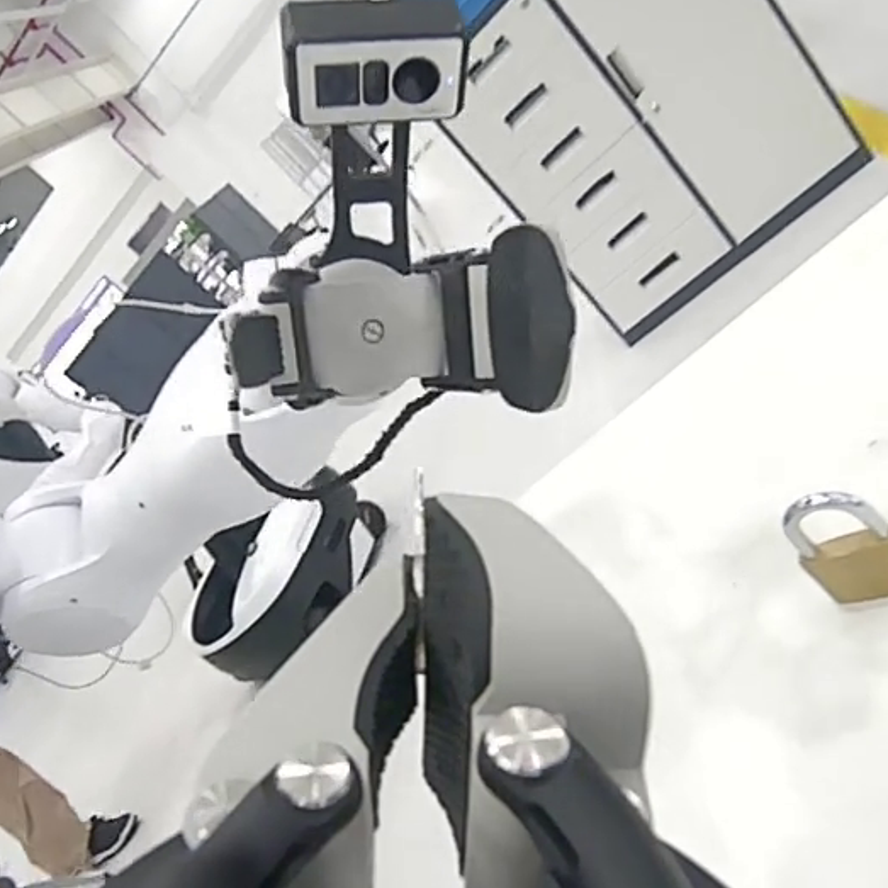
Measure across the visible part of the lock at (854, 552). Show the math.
Actual size ≈ 4.0 cm
Edges: (820, 587), (887, 520)
Size in pixels = √((887 - 820)² + (587 - 520)²) = 95 px
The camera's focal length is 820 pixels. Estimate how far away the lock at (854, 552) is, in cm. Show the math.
Depth = focal length × actual size / size in pixels = 820 × 4.0 / 95 = 34.5 cm
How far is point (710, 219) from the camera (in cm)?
201.9
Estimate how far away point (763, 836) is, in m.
0.32
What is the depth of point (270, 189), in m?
5.92
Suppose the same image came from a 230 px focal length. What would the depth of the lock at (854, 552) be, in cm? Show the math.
Depth = focal length × actual size / size in pixels = 230 × 4.0 / 95 = 9.7 cm
